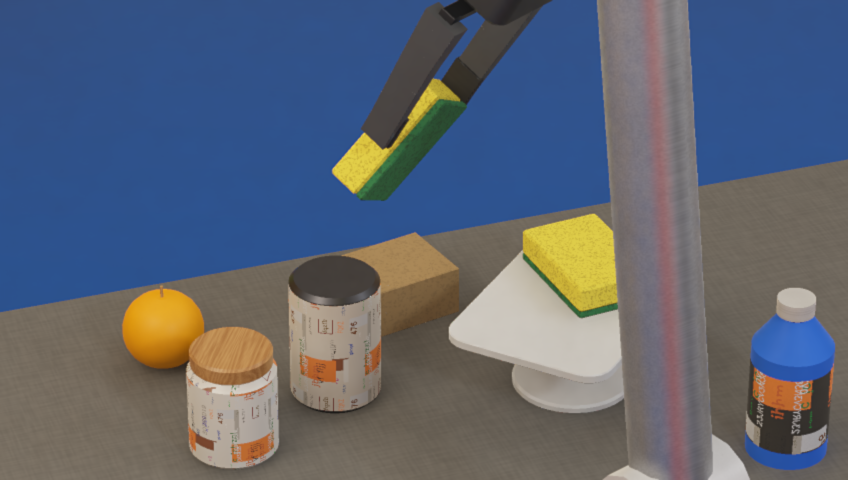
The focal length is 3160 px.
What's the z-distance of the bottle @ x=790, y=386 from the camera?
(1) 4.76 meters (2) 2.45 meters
(2)
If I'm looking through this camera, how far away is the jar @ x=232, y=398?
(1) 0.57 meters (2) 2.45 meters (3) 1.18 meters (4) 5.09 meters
(2)
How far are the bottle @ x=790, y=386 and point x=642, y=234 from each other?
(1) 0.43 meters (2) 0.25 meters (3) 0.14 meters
(1)
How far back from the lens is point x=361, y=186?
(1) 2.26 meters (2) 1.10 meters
(1)
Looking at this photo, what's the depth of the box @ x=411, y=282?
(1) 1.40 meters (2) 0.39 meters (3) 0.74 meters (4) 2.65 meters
(4)
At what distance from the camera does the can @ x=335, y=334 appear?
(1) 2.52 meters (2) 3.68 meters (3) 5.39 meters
(1)
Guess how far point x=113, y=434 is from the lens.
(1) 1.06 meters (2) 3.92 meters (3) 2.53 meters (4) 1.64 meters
(3)
